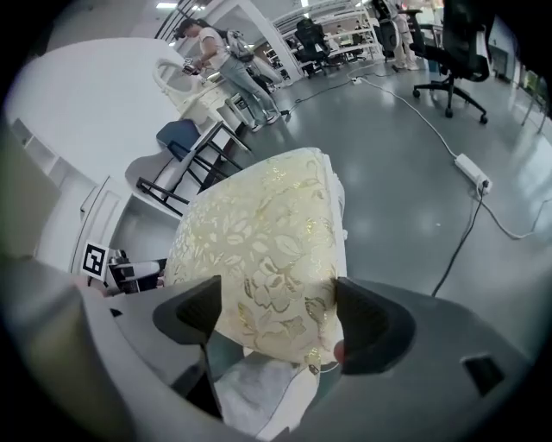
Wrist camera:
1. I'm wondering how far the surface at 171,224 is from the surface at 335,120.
68.1 inches
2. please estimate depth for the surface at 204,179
54.5 inches
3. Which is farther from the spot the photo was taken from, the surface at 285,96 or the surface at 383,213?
the surface at 285,96
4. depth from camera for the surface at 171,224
40.7 inches
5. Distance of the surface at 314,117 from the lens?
41.5 inches
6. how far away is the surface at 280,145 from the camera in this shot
42.4 inches
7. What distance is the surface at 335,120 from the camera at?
34.8 inches
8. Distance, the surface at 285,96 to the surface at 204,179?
80.5 inches
